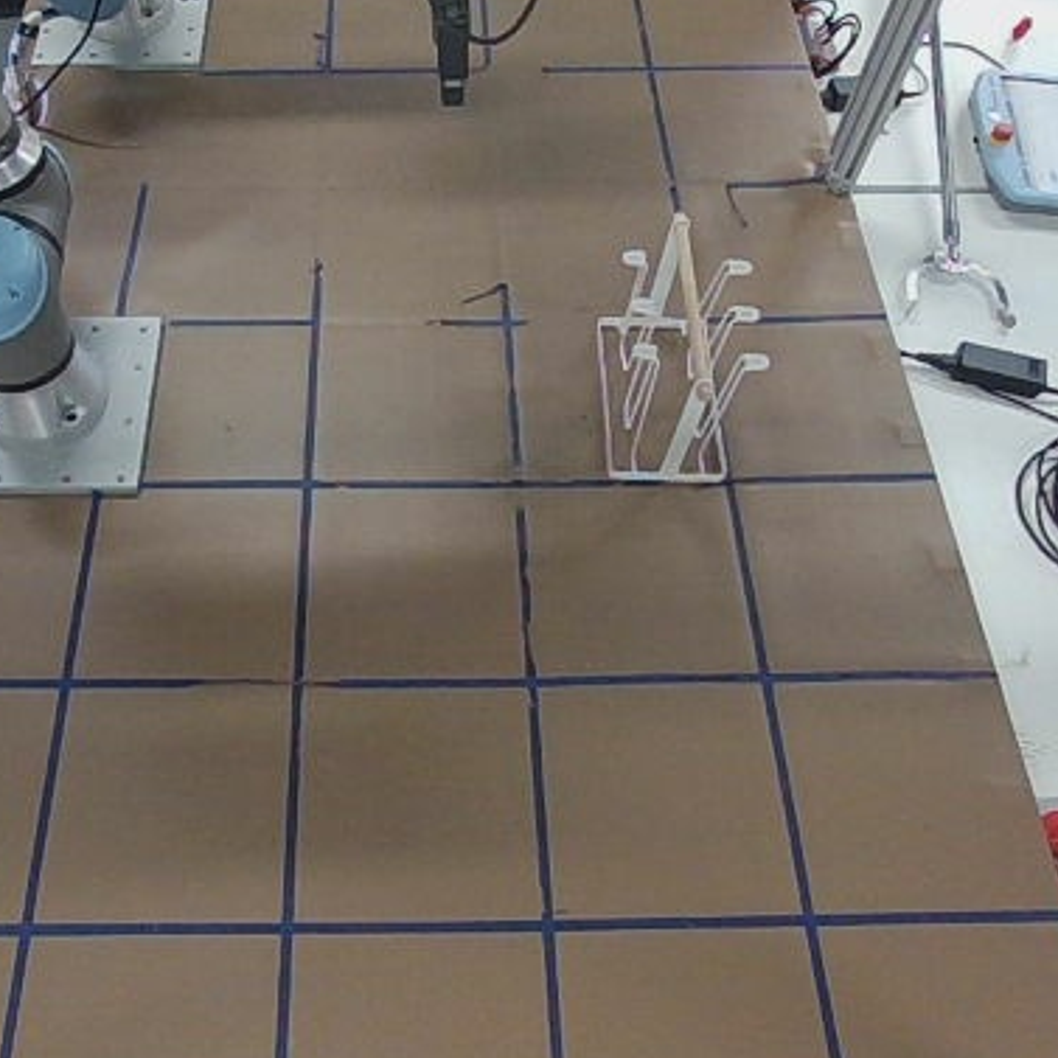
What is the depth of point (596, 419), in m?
1.220
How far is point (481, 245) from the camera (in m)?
1.360
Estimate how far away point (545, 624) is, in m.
1.092
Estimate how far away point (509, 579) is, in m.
1.118
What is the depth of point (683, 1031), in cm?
90.1
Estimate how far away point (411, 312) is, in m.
1.308
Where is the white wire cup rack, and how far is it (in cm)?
(672, 374), 123.4 cm
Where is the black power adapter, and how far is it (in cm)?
(978, 360), 133.8 cm
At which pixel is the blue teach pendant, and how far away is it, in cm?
(1050, 141), 152.3 cm
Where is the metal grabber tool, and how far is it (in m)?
(952, 259), 1.433 m
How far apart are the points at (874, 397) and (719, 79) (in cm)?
58.9
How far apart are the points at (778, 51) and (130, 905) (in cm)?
147.3
